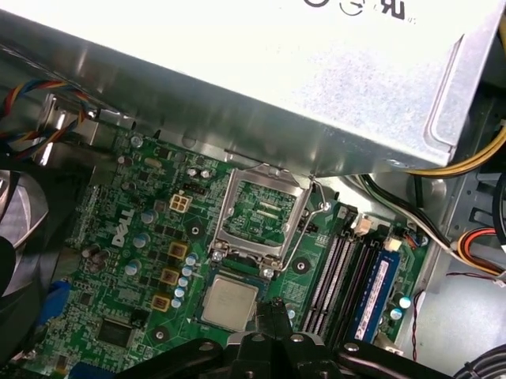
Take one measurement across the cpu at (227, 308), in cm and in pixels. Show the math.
Real span: about 3.4 cm
Opposite edges: (221, 327), (237, 280)
Span in pixels = sqrt((237 - 221)^2 + (327 - 280)^2) = 50 px
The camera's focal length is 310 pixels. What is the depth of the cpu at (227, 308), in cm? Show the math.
Distance from the camera = focal length * real span / span in pixels = 310 * 3.4 / 50 = 21.1 cm
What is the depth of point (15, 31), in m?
0.081
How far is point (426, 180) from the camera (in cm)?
22.5
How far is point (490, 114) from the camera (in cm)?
22.0
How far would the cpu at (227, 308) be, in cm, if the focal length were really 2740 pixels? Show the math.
Distance from the camera = focal length * real span / span in pixels = 2740 * 3.4 / 50 = 186.3 cm
